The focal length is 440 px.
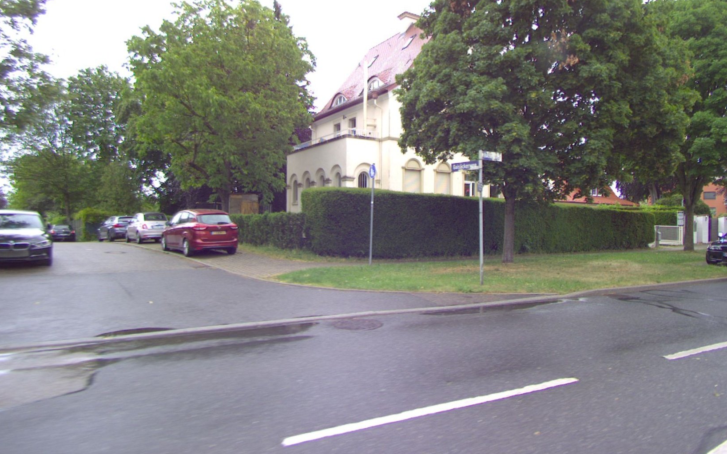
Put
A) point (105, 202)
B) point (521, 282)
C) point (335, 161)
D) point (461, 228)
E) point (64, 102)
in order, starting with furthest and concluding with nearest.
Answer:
point (105, 202)
point (335, 161)
point (461, 228)
point (64, 102)
point (521, 282)

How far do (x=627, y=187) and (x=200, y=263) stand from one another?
207 ft

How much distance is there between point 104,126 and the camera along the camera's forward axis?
132 feet

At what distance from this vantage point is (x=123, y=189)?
37019 millimetres

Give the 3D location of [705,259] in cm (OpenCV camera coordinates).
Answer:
(1129, 103, 1475)

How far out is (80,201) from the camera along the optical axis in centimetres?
3982

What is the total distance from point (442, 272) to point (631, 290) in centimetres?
431

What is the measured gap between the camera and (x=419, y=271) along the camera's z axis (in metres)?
11.9

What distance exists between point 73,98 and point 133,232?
8.36m

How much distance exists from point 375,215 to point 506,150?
5.83 m

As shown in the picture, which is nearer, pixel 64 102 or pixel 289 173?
pixel 64 102

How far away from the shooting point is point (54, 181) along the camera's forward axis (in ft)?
126

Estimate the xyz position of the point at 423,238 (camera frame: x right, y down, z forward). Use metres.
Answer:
(2.26, 0.43, 16.77)

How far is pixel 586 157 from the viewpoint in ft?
35.4

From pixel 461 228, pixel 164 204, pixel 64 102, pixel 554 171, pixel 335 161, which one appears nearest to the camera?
pixel 554 171

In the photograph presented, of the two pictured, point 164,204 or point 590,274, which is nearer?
point 590,274

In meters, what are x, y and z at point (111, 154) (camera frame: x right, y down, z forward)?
(-24.97, -6.90, 42.66)

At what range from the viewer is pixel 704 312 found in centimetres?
759

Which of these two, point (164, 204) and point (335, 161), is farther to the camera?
point (164, 204)

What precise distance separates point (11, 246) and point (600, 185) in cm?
1590

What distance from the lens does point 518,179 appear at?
1153 cm

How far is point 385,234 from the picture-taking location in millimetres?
15937

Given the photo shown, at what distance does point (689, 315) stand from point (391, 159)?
1928 cm
